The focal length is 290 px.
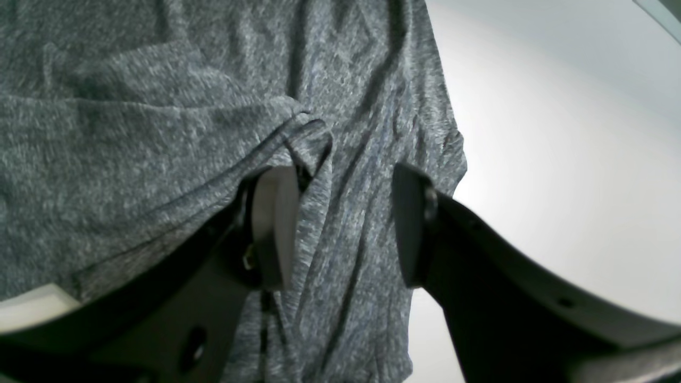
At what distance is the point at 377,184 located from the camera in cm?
20.9

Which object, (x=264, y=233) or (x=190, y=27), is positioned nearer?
(x=264, y=233)

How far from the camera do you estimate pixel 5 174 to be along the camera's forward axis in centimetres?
16.4

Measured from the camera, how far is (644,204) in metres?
0.272

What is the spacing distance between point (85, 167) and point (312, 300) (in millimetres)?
158

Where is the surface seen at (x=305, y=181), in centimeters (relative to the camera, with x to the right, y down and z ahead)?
(-2.5, -0.7, 19.9)

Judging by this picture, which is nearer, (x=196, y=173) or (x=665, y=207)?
(x=196, y=173)

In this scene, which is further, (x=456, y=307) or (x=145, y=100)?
(x=145, y=100)

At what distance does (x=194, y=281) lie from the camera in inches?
2.49

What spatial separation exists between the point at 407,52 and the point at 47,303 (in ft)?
0.928

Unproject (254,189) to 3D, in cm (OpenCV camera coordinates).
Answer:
(-2.6, -0.1, 8.7)

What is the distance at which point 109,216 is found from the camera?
17.1 centimetres

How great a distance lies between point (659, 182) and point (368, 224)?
12.05 inches

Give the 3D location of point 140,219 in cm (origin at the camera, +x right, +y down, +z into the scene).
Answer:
(-12.1, 1.7, 17.5)

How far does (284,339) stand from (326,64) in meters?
0.192

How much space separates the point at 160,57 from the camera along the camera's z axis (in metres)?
0.194

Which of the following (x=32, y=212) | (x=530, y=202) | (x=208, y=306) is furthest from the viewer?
(x=530, y=202)

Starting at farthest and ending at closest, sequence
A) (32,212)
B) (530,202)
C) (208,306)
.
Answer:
(530,202) > (32,212) > (208,306)

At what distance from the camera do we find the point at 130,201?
175 mm

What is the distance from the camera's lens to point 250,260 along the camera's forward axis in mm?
88

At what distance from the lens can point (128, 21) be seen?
0.194m

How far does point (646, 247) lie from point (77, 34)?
0.484 meters

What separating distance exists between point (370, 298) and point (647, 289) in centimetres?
26.6
